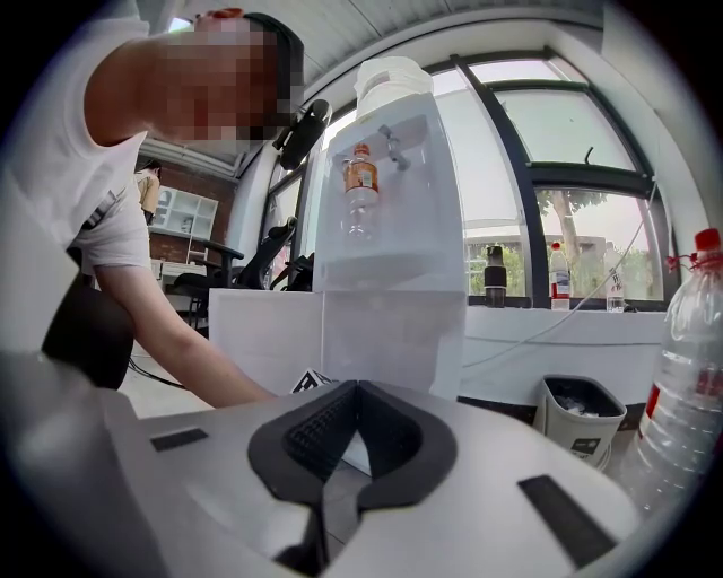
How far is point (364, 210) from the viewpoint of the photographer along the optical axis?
12.43 inches

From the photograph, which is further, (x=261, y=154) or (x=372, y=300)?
(x=261, y=154)

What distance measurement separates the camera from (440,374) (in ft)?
0.788

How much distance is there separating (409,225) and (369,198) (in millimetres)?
82

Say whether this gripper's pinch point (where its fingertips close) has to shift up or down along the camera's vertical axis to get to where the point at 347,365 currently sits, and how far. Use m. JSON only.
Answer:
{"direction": "down", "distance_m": 0.100}

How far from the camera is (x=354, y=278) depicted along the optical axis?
27.7cm

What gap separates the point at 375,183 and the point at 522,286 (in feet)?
2.624

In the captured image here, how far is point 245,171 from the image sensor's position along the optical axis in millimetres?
2199

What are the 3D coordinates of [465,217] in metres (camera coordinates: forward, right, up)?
(0.761, 0.533, 0.395)

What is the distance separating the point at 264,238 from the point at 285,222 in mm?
405

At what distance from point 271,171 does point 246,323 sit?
2.701 meters

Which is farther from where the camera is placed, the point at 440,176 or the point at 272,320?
the point at 272,320

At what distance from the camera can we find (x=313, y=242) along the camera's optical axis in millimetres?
1463

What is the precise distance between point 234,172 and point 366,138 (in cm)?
326.7

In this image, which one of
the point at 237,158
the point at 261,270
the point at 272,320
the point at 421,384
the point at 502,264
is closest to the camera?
the point at 421,384

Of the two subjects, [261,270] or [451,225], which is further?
[261,270]

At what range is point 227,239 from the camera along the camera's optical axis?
86.58 inches

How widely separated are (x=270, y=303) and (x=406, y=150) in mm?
440

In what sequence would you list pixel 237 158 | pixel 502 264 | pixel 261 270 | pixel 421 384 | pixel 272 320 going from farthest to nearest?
pixel 237 158, pixel 261 270, pixel 502 264, pixel 272 320, pixel 421 384

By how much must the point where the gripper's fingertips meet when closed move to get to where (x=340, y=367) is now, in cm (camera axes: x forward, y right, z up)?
(25.1, -4.2, -11.0)

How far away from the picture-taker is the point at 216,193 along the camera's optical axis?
2.060 metres

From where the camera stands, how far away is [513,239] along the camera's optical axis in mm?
633

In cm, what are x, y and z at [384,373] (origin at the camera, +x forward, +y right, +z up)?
(30.1, 4.1, -14.9)

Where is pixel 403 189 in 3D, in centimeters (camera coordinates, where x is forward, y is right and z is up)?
(27.4, 7.4, 18.8)

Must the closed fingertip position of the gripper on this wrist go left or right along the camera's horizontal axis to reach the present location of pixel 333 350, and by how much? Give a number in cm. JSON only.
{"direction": "left", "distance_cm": 5.8}

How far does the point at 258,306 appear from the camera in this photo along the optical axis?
364 millimetres

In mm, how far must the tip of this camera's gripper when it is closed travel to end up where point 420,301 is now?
194
